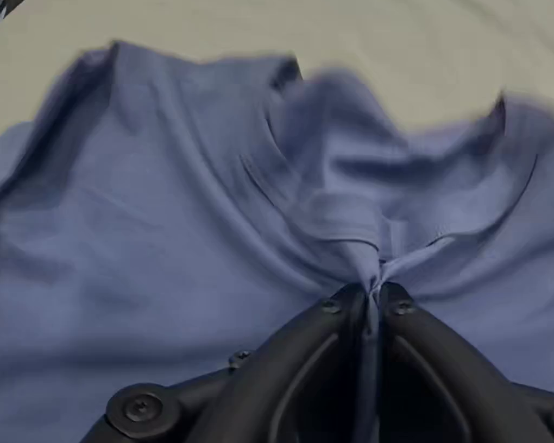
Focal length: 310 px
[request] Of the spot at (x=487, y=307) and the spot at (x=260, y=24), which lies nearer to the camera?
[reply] the spot at (x=487, y=307)
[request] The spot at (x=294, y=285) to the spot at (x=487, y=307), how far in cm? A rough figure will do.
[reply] 9 centimeters
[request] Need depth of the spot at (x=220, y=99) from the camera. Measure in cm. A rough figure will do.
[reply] 18 centimeters
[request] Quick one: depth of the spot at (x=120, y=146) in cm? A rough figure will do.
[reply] 19 centimeters
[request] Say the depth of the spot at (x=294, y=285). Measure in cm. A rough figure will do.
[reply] 14 centimeters
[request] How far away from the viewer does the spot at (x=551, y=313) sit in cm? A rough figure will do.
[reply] 11 centimeters
